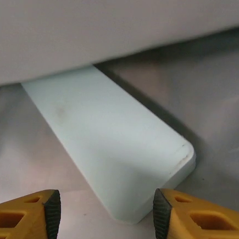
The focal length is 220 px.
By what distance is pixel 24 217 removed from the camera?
0.218ft

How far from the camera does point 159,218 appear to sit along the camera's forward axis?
0.086 meters

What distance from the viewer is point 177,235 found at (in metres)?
0.066

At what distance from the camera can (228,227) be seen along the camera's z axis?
6.5 centimetres

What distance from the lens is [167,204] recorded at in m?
0.077

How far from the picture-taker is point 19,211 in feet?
0.227

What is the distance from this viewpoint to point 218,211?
2.86 inches

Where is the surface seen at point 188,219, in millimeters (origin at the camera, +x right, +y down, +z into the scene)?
(22, 31, 68)

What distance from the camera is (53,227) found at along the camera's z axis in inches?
3.21

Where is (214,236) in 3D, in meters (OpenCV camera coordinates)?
(0.026, 0.032, 0.060)

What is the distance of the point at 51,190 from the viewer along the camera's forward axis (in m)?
0.086

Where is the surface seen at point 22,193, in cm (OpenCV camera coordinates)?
(-7.7, 5.9, 16.6)
